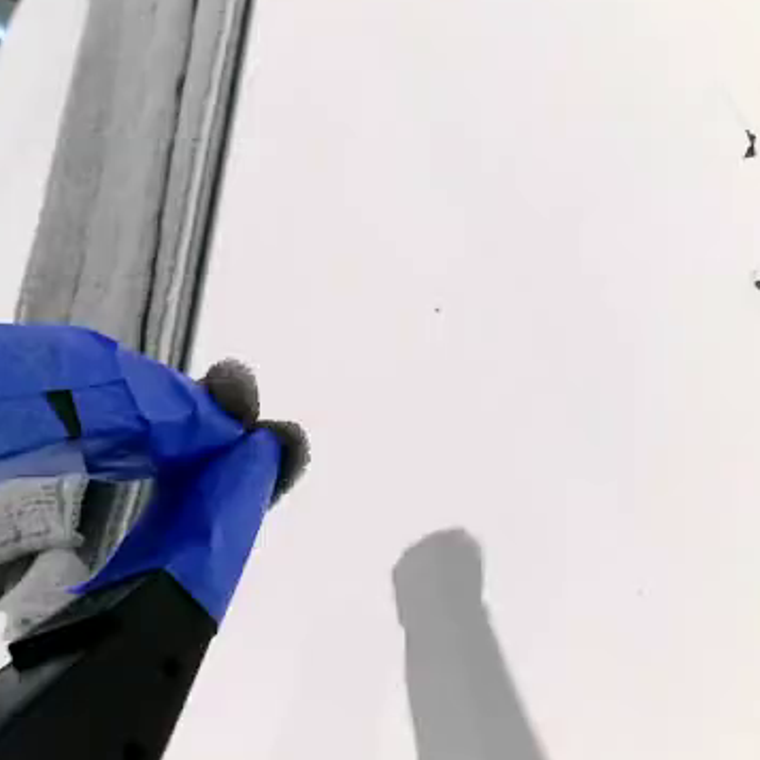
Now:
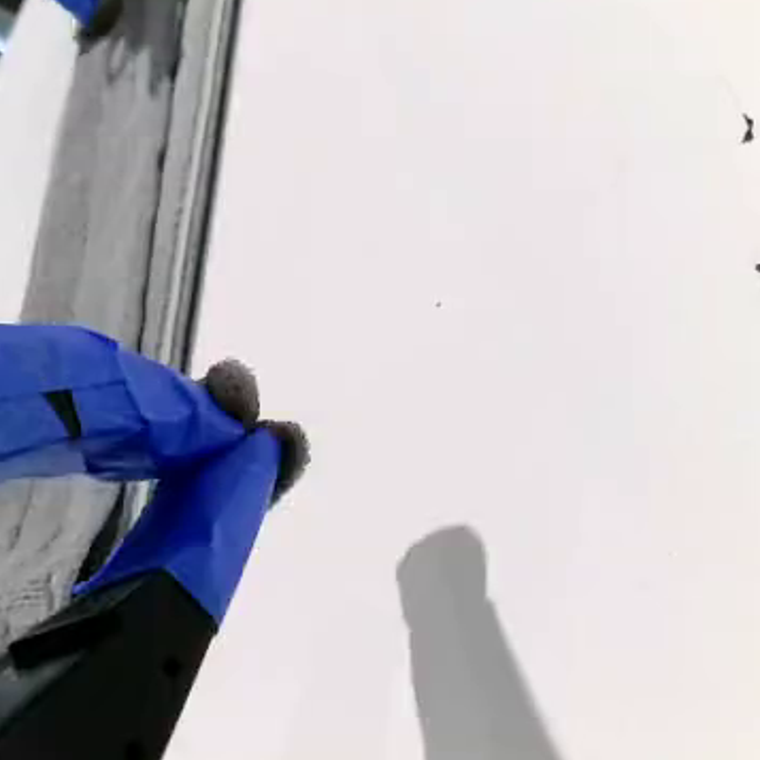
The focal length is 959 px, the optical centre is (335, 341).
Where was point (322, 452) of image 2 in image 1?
[321, 451]
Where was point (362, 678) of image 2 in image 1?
[356, 678]
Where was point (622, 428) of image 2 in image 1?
[619, 438]
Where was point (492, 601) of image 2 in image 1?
[487, 605]
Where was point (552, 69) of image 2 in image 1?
[555, 76]
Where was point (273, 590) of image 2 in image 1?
[268, 589]
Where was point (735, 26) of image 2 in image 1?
[738, 40]
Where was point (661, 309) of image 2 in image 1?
[659, 321]
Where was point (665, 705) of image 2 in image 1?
[656, 714]
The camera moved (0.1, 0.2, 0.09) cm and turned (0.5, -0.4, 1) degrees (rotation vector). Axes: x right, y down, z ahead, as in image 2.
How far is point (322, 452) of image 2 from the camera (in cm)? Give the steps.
Same point in image 1: (321, 451)
Lens distortion: small
With the camera's turn undone = (321, 451) rotated by (-0.5, 0.4, -1) degrees = (330, 460)
Parallax in x = 330 − 322 = 8 px, too small to triangulate
Estimated depth ≈ 19.5 cm
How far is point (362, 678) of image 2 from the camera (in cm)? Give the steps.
Same point in image 1: (356, 678)
Lens distortion: small
With the camera's turn undone = (356, 678) rotated by (-0.5, 0.4, -1) degrees = (369, 687)
Parallax in y = 687 − 678 = 9 px, too small to triangulate
Estimated depth ≈ 16.4 cm
